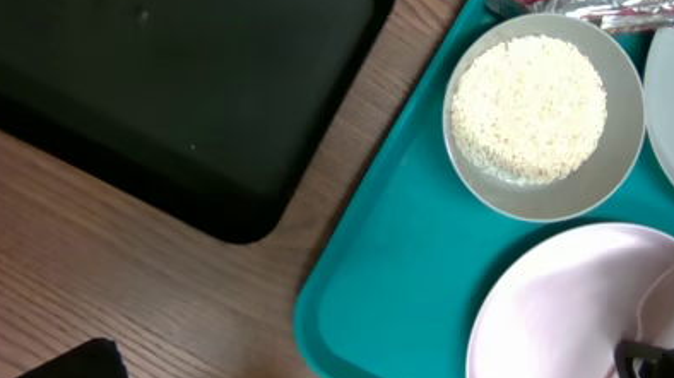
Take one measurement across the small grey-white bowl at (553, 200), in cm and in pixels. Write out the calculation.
True size ≈ 12.5 cm
Edge pixels: (543, 14), (543, 221)
Size in pixels = 221 - 14 = 207 px
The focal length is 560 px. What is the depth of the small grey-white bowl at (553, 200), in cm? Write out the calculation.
Depth = focal length · true size / size in pixels = 560 · 12.5 / 207 = 33.8 cm
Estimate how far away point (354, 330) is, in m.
0.373
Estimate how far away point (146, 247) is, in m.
0.356
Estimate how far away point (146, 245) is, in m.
0.356
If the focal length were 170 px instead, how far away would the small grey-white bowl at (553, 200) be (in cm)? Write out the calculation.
Depth = focal length · true size / size in pixels = 170 · 12.5 / 207 = 10.3 cm
